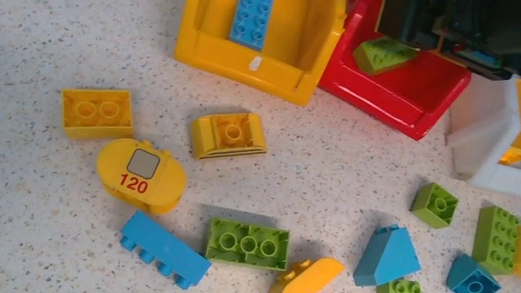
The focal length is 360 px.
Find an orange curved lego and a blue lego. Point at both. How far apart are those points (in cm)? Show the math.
Orange curved lego: at (303, 285), depth ≈ 26.8 cm
Blue lego: at (250, 16), depth ≈ 32.7 cm
Difference across the image ≈ 23.5 cm
Depth difference = 32.7 - 26.8 = 5.9 cm
Distance = √(difference across the image² + depth difference²) = √(23.5² + 5.9²) = 24.2 cm
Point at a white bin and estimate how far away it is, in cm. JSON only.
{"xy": [482, 130], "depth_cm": 34.6}
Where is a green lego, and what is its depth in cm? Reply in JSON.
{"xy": [247, 242], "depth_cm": 27.9}
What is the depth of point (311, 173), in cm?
33.1
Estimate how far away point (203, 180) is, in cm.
29.8
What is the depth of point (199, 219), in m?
0.288
